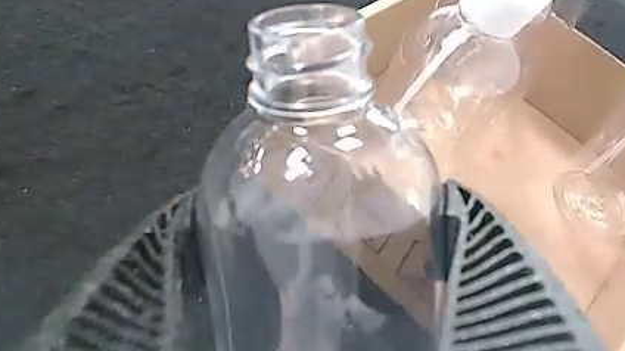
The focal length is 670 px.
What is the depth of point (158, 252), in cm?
11.1
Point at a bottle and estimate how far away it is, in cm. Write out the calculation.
Location: (320, 192)
Edges: (199, 230), (442, 230)
Apparent size = 442 − 199 = 243 px
True size ≈ 4.2 cm
Depth = focal length × true size ÷ apparent size = 670 × 4.2 ÷ 243 = 11.6 cm
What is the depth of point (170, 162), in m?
0.255
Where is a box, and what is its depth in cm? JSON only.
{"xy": [621, 283], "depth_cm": 24.6}
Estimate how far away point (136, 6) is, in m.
0.306
